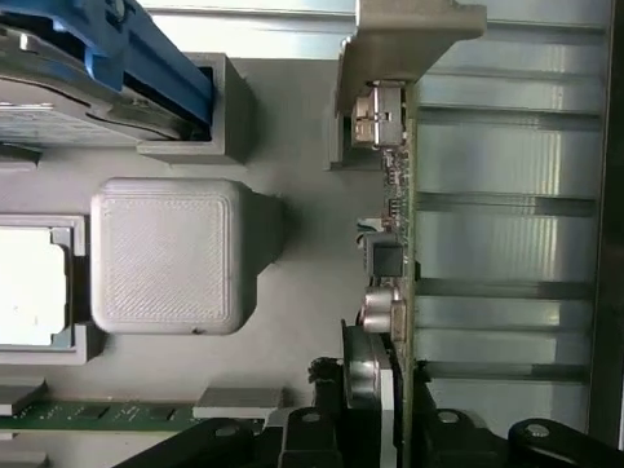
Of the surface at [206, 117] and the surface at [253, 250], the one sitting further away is the surface at [206, 117].
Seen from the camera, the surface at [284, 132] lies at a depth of 231 millimeters.
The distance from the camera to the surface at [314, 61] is 229 millimeters.
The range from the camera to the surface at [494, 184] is 232 millimeters.
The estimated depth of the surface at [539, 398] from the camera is 237 millimeters.
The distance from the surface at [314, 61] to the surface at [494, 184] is 100 millimeters.
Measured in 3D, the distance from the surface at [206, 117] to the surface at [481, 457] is 144 millimeters.
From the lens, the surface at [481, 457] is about 89 millimeters away.
